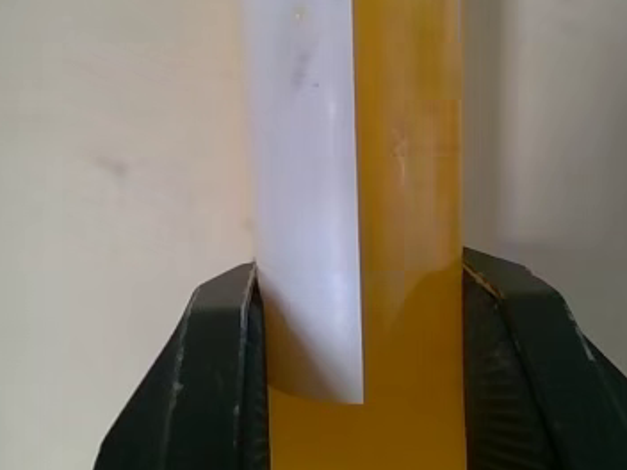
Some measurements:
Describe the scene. A smooth, glossy yellow-orange object with a whitish strip along its left side runs down the middle of the view. Dark gripper jaws sit on either side of its lower part. The background is a plain, pale, blurry surface.
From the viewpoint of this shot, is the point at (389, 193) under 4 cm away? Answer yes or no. no
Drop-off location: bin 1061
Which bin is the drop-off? Bin 1061
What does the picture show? It shows a close-up of a shiny yellow-orange and white object between two dark gripper jaws, against a pale background.
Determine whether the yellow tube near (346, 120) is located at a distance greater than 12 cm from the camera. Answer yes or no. no
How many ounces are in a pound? There are 16 ounces in a pound.
